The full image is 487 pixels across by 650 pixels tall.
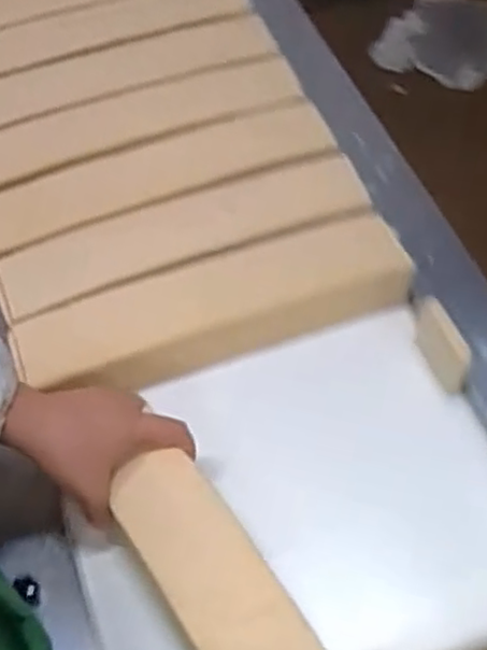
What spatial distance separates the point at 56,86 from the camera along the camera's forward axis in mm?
898

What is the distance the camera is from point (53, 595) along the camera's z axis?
559 millimetres

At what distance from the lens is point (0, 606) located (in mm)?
458

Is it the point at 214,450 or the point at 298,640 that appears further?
the point at 214,450

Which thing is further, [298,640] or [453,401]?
[453,401]

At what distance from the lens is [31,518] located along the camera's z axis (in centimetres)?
64.0

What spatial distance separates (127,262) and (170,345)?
21.0 cm

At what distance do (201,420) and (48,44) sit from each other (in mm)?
530

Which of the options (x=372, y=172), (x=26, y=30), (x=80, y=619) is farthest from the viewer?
(x=26, y=30)

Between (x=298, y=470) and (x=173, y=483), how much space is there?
15.7 cm

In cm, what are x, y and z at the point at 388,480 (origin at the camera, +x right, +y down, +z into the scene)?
(13.2, 14.2, 64.4)

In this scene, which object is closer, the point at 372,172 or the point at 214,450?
the point at 214,450

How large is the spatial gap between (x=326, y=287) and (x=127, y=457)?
245mm

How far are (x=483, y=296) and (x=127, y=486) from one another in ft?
1.334

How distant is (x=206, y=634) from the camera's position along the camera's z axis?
0.486 m

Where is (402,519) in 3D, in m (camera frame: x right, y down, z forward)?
(0.141, 0.173, 0.625)

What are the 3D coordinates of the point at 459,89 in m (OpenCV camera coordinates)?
(0.673, -0.719, 2.366)

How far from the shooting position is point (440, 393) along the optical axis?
0.668 meters

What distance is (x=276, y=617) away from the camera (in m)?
0.486

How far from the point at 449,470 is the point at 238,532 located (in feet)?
0.723

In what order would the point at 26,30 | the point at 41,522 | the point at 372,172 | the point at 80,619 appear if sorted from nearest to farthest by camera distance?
the point at 80,619
the point at 41,522
the point at 372,172
the point at 26,30

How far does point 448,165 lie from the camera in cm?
220.6

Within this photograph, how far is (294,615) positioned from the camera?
0.487 metres
